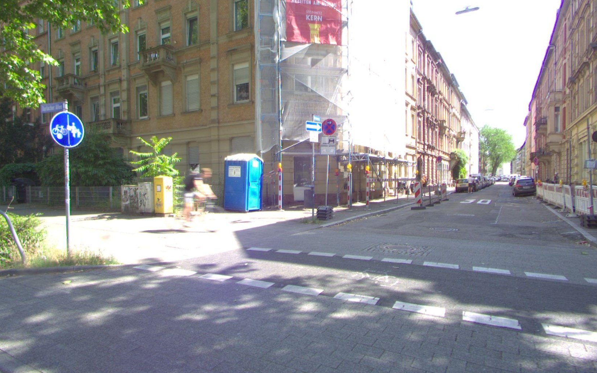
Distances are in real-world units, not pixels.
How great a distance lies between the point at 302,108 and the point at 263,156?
2.97 meters

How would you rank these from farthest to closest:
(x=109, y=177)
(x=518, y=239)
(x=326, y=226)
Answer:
(x=109, y=177)
(x=326, y=226)
(x=518, y=239)

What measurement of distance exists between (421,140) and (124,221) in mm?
32276

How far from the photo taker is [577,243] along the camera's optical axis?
8898mm

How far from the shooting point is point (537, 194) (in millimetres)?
26528

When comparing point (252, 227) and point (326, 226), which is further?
point (326, 226)

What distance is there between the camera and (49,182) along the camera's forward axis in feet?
57.5

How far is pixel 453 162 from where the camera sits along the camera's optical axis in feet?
183

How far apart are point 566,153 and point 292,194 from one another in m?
27.8

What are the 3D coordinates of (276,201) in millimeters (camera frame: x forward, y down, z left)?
(17621, 706, 1067)

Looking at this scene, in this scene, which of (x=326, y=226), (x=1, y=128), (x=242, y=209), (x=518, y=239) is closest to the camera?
(x=518, y=239)

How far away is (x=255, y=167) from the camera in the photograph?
1436 cm

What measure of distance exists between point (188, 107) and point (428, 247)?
1703 centimetres

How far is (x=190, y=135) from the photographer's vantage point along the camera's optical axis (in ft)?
67.1

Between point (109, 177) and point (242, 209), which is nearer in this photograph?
point (242, 209)

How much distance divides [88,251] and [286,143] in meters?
11.7

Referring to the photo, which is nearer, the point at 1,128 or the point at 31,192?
the point at 31,192

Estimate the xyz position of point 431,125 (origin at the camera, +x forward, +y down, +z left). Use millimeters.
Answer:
(40553, -6599, -14814)

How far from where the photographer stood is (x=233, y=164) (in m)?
14.2

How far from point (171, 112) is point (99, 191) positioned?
688 centimetres

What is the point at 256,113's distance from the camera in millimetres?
16501

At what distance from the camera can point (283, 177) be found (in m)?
17.7

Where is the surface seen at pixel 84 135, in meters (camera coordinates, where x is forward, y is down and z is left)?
(6.31, -0.89, 3.86)
